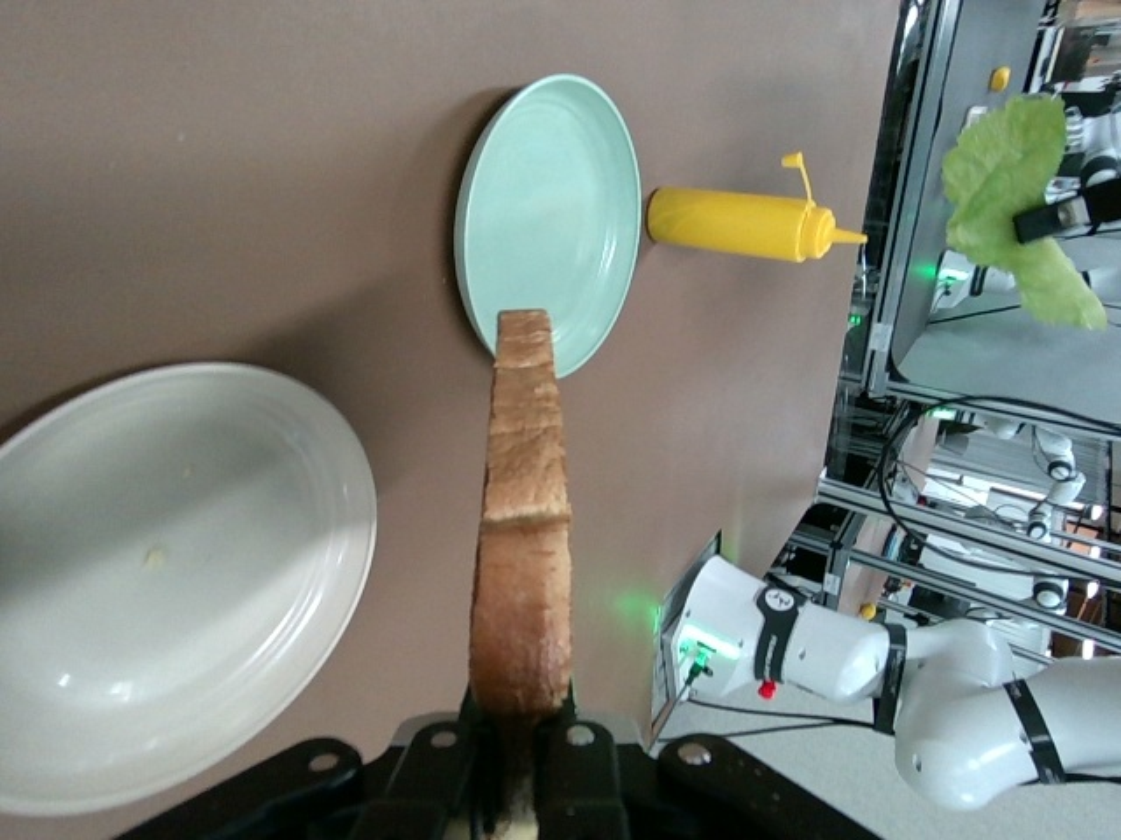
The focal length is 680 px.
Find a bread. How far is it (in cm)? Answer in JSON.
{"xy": [522, 564], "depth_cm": 12.1}
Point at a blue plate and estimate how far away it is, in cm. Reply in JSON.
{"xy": [550, 193], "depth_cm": 46.5}
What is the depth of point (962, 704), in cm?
73.1
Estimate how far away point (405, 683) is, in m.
0.477
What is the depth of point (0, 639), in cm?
25.5
